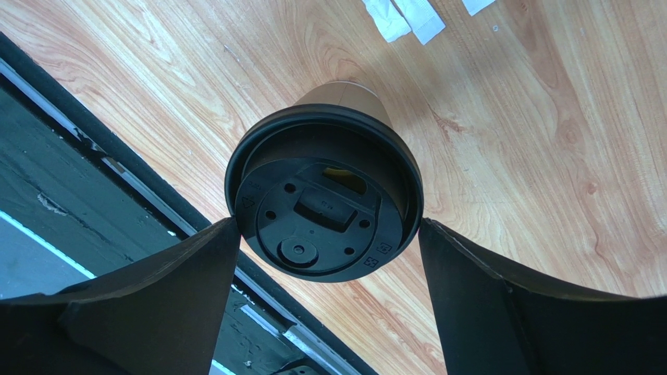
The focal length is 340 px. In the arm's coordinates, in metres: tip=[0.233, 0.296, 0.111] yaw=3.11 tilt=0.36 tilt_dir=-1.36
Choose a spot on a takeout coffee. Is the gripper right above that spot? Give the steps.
Takeout coffee: pixel (325, 207)
Spot straight below the gripper: (327, 224)
Offset right in the image ≈ 0.000 m
Offset up in the image ≈ 0.015 m
Image right, in the arm's axes = (cos(yaw), sin(yaw)) = (cos(3.11), sin(3.11)) = (-1.000, 0.032)
Image up, in the arm's axes = (-sin(yaw), cos(yaw)) = (-0.032, -1.000)
Move = offset right × image right + offset up × image up = 0.000 × (-1.000, 0.032) + 0.015 × (-0.032, -1.000) = (0.000, -0.015) m
Target = tip + move = (0.233, 0.296) + (0.000, -0.015) = (0.233, 0.281) m
Length of the move = √(0.000² + (-0.015)²) = 0.015 m
Lined up (within 0.02 m)? 0.015 < 0.02, so yes
